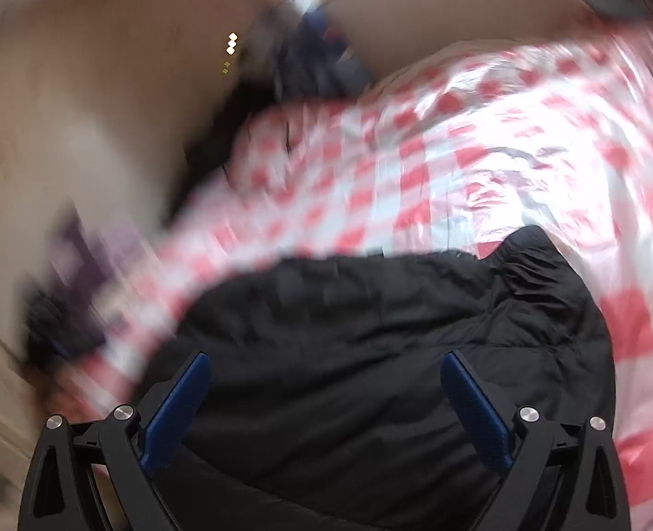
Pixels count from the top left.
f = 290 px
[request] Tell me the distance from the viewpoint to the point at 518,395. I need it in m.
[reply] It's roughly 0.153 meters from the lens.
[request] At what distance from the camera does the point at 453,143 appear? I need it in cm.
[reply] I'd estimate 44.8 centimeters.
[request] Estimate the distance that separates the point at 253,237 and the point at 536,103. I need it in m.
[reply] Roughly 0.697 meters.
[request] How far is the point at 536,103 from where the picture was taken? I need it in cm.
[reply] Maybe 37.1 centimeters.
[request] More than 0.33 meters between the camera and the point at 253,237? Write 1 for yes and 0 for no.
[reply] 1
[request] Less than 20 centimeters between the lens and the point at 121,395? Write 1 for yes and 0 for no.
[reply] 0
